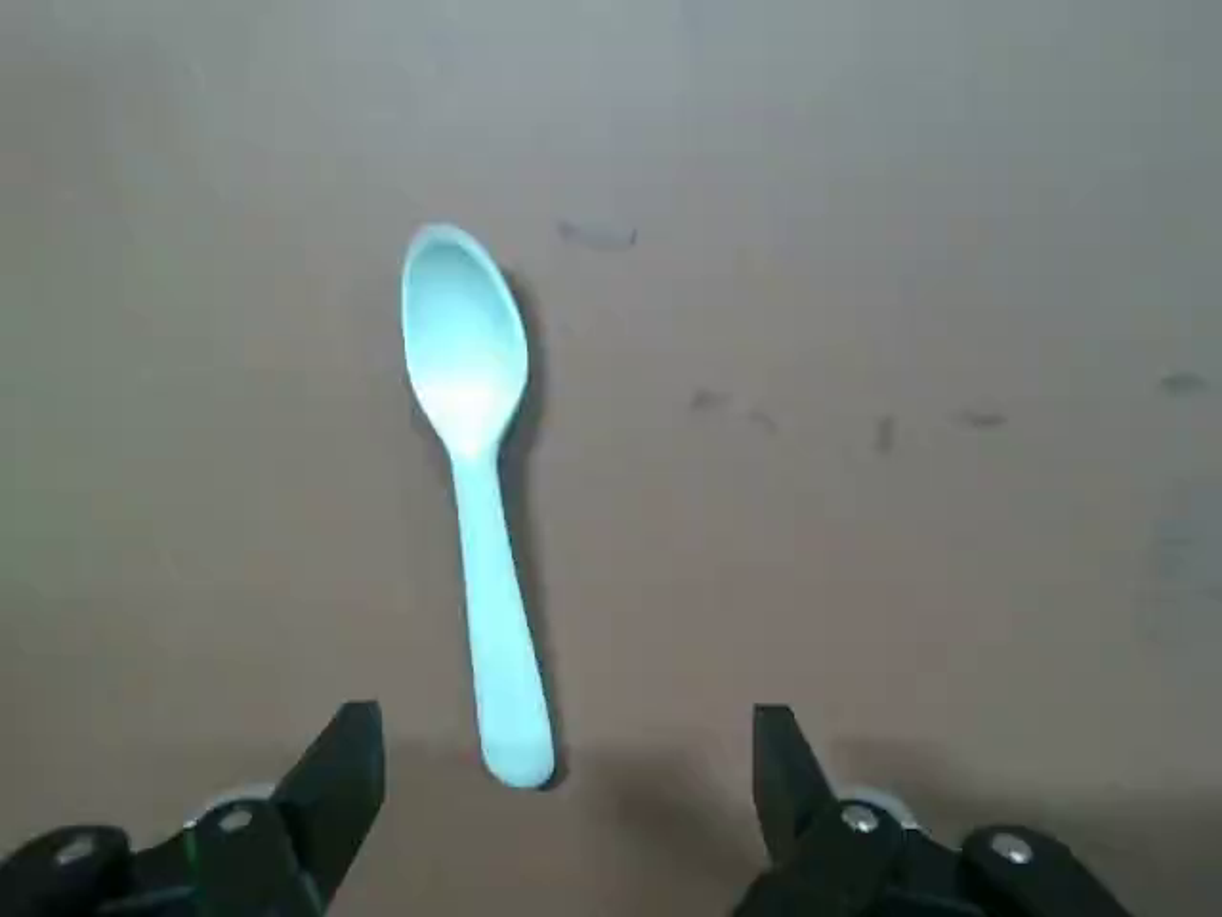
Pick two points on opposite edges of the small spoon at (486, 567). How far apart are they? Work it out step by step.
Physical span ≈ 15.4 cm
Endpoints: (454, 229), (507, 784)
Span in the image = √((507 - 454)² + (784 - 229)²) = 558 px
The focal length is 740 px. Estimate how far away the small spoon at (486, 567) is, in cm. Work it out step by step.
Depth = focal length × physical span / span in the image = 740 × 15.4 / 558 = 20.4 cm
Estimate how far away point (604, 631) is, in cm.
19.9
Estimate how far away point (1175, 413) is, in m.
0.144
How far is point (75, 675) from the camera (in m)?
0.281
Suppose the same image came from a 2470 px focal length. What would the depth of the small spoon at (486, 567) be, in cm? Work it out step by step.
Depth = focal length × physical span / span in the image = 2470 × 15.4 / 558 = 68.2 cm
